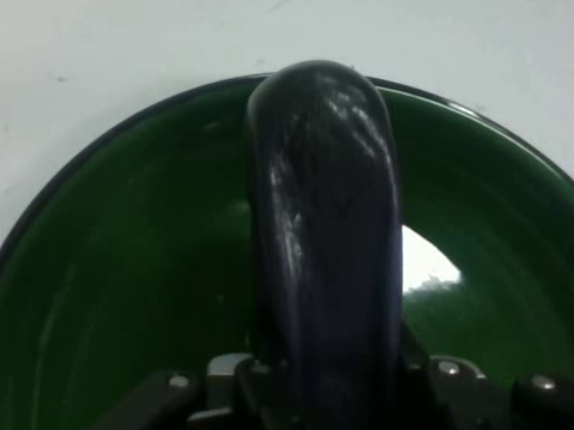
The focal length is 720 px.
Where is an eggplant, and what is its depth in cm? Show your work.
Location: (331, 240)
Opposite edges: (257, 261), (401, 250)
Apparent size = sqrt((401 - 257)**2 + (261 - 250)**2) = 144 px
Real size ~ 3.2 cm
Depth = focal length * real size / apparent size = 720 * 3.2 / 144 = 16.0 cm
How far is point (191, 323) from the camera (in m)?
0.243
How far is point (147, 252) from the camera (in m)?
0.250
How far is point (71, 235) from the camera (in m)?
0.239
